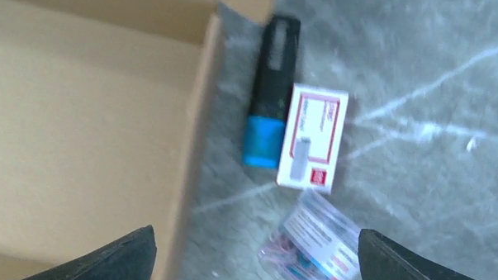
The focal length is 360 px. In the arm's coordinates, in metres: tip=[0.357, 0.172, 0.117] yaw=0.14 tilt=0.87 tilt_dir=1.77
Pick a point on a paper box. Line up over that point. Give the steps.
Paper box: pixel (64, 81)
Spot straight below the gripper: (275, 218)
Gap right in the picture ≈ -0.153 m
Gap up in the picture ≈ 0.100 m
Picture right, in the arm's axes = (cos(yaw), sin(yaw)) = (cos(0.14), sin(0.14)) = (0.990, 0.140)
Picture up, in the arm's axes = (-sin(yaw), cos(yaw)) = (-0.140, 0.990)
Move = gap right × picture right + gap up × picture up = -0.153 × (0.990, 0.140) + 0.100 × (-0.140, 0.990) = (-0.165, 0.078) m
Target = tip + move = (0.357, 0.172) + (-0.165, 0.078) = (0.192, 0.250) m
Length of the move = √((-0.165)² + 0.078²) = 0.183 m
Lined up before the move (within 0.02 m)? 0.183 ≥ 0.02, so no
